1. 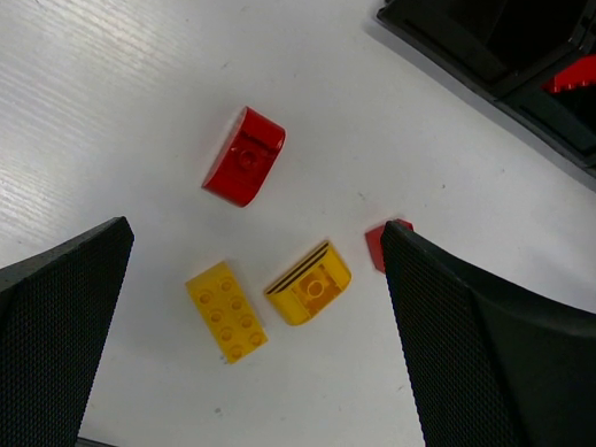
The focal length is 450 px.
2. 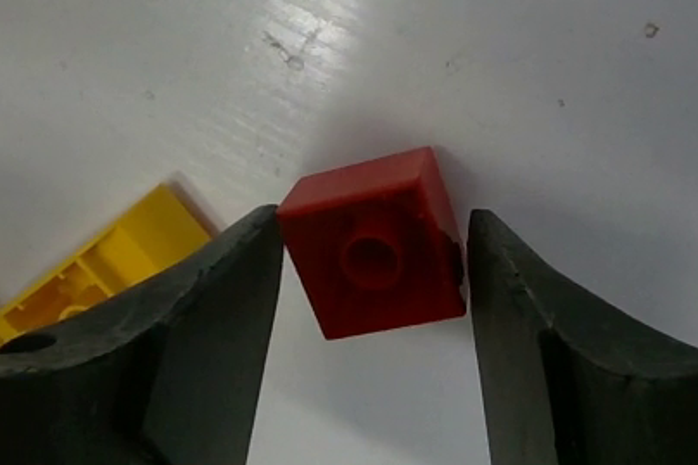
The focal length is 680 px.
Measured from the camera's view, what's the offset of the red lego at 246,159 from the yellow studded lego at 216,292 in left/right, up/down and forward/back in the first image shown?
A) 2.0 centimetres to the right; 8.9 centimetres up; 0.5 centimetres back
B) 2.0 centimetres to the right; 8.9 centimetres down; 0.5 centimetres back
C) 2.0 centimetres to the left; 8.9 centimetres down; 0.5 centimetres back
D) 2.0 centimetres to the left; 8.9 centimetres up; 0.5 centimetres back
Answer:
A
